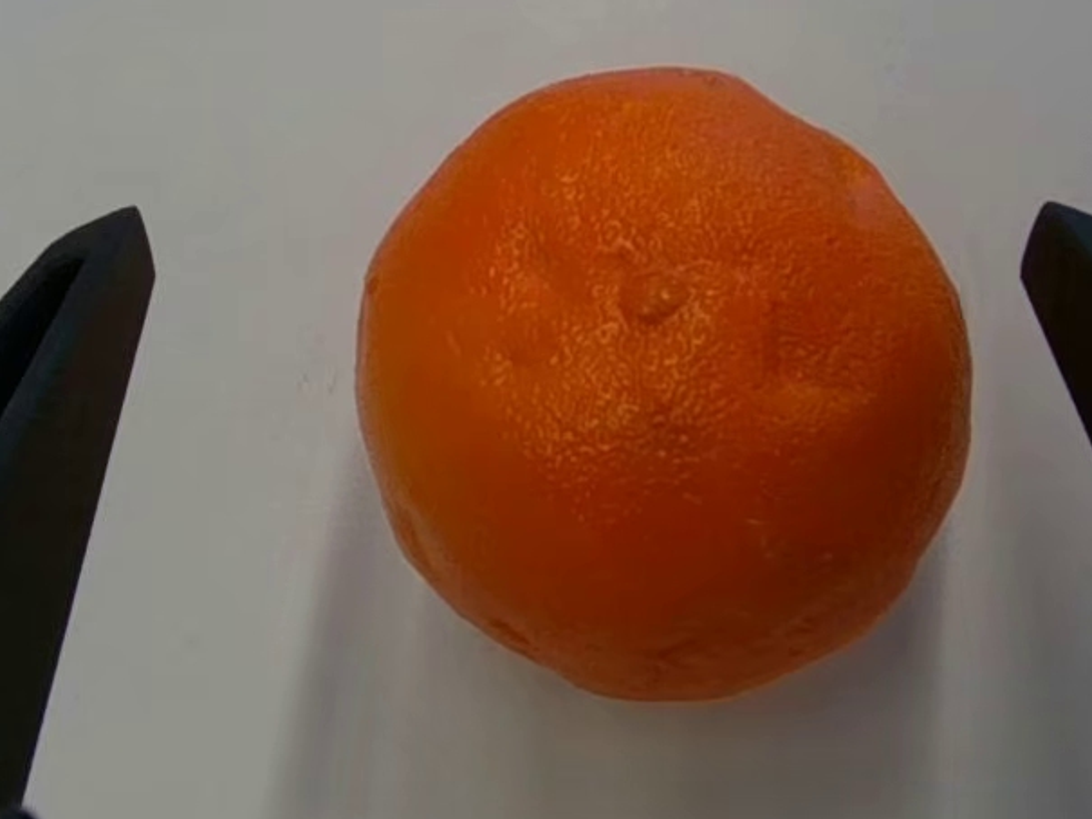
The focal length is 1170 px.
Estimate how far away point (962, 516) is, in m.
0.173
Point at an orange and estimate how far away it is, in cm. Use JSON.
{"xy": [661, 385], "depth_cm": 11.2}
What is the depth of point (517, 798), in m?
0.167
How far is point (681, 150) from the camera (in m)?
0.122
